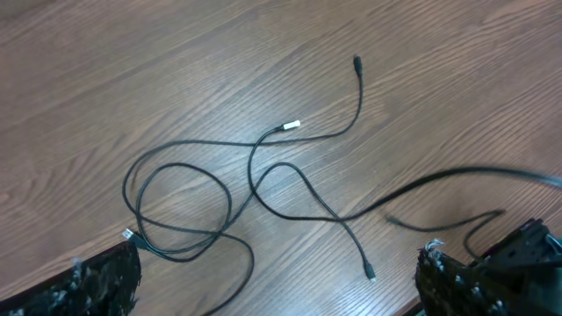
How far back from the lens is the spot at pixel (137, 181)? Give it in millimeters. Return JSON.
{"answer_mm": 446}
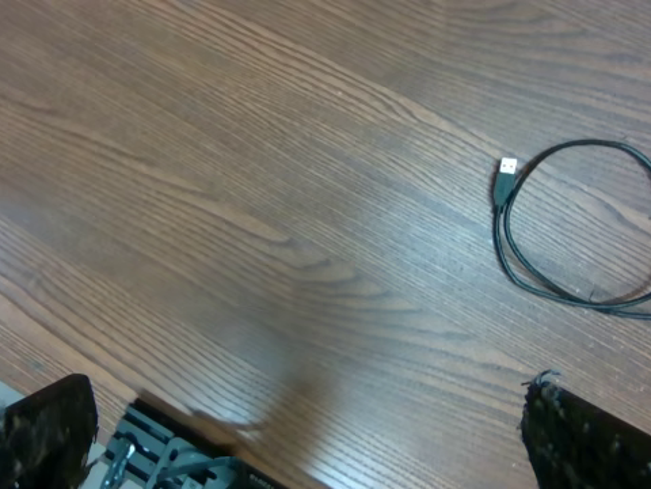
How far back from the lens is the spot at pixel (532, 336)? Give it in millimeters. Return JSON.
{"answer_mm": 389}
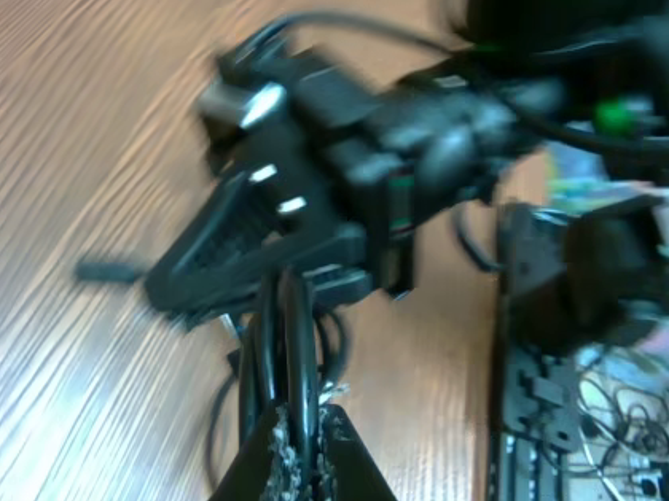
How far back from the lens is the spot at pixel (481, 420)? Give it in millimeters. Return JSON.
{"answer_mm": 427}
